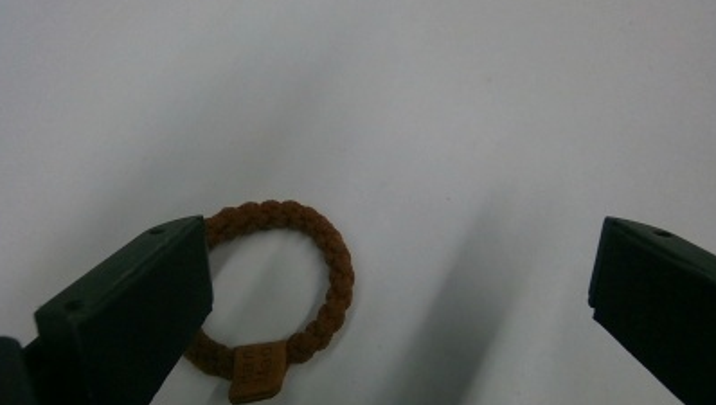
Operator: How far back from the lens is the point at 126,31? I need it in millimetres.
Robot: 145 mm.
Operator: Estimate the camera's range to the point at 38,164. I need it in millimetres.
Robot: 129 mm.
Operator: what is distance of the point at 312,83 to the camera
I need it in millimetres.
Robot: 145 mm.
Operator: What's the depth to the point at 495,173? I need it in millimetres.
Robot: 140 mm.
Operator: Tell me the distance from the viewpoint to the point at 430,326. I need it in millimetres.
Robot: 124 mm.
